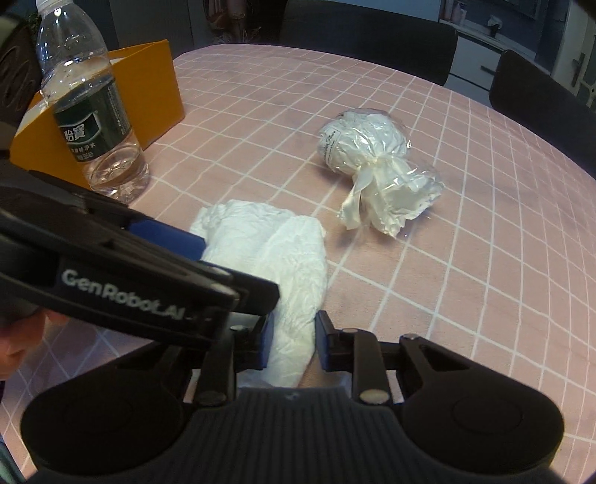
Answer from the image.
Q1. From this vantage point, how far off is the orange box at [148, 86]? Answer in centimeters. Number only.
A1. 24.6

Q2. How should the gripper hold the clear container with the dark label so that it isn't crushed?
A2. Gently, around its middle

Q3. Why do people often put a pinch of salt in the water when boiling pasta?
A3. To give the pasta flavour

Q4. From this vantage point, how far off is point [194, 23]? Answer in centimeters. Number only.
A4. 181.8

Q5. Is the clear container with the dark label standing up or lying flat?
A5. It is standing up, though it looks tilted in the picture.

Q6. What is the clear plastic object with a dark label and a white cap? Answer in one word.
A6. Bottle

